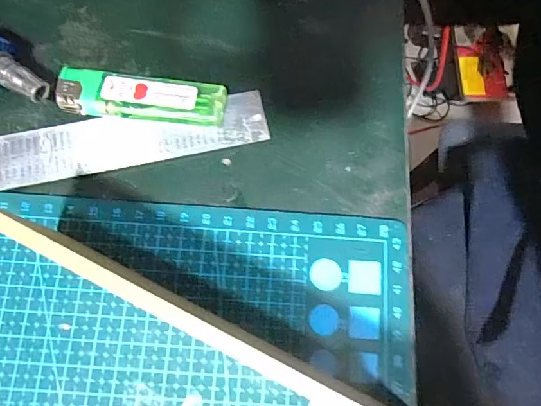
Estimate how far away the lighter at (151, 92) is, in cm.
19.5
